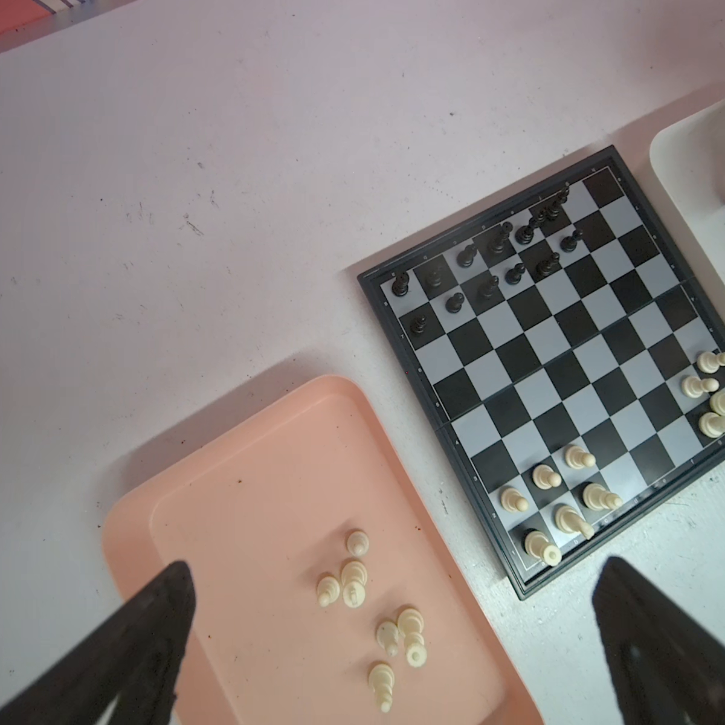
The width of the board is 9.6 inches.
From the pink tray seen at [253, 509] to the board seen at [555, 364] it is 9.8 inches.
